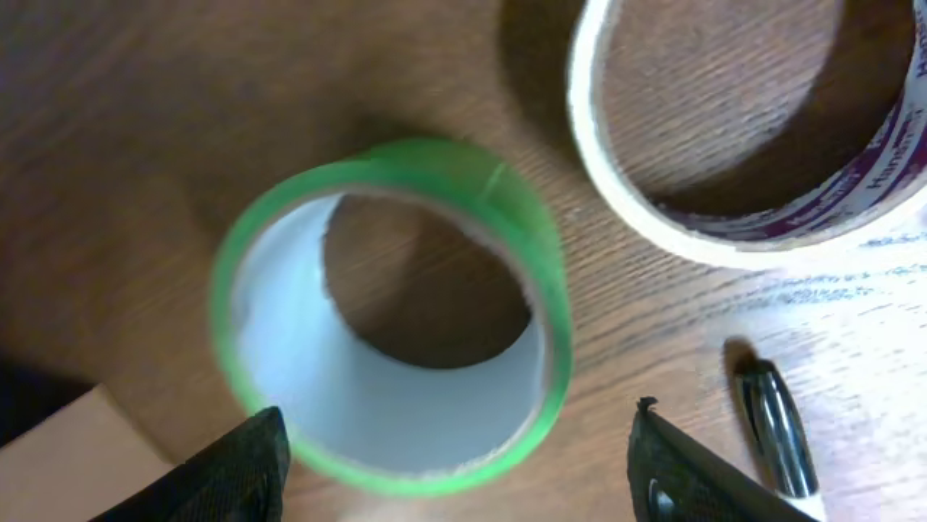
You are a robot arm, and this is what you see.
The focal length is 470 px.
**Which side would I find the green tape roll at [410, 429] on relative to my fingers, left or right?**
left

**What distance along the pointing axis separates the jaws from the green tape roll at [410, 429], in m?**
0.036 m

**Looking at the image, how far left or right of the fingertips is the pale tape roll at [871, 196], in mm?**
98 mm to the right

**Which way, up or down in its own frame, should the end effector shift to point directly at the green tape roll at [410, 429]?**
down

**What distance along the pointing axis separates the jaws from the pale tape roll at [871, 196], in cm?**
3.6 cm

